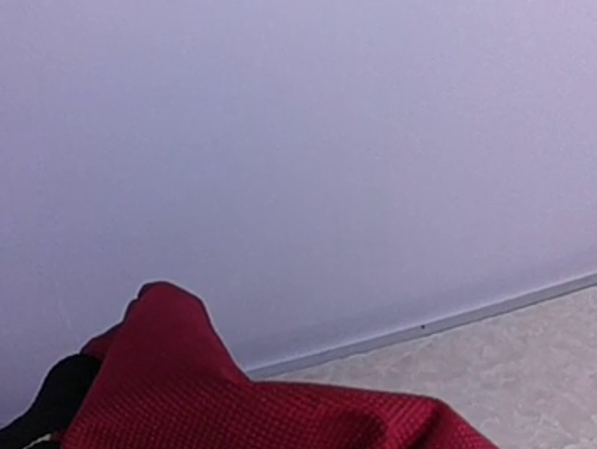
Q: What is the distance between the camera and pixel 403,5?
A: The distance between the lens and pixel 403,5 is 0.548 m.
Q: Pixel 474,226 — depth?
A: The estimated depth of pixel 474,226 from the camera is 0.695 m.
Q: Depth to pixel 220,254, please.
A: Seen from the camera, pixel 220,254 lies at a depth of 0.600 m.
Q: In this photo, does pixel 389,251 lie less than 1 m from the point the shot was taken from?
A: Yep.
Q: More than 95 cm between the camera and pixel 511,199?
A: Nope.
